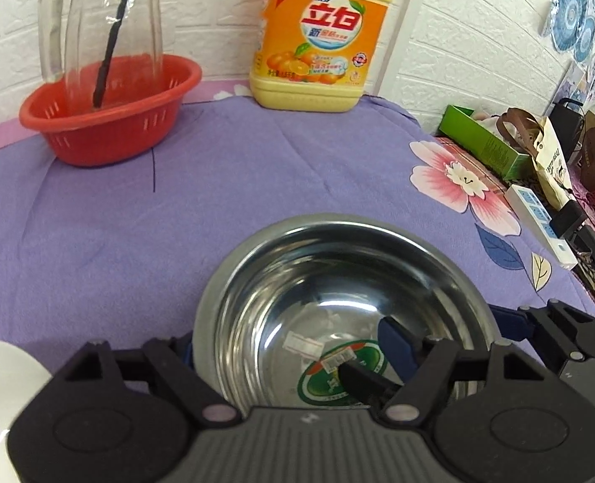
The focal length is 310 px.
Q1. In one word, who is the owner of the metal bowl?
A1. Unknown

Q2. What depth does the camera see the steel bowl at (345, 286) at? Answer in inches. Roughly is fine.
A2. Around 7 inches.

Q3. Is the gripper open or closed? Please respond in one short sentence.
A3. The gripper is open.

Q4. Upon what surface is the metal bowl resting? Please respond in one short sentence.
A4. The bowl is resting on a surface covered with a purple cloth.

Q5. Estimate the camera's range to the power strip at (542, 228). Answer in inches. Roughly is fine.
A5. Around 16 inches.

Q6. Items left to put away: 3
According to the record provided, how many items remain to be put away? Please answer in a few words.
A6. 3 items remain.

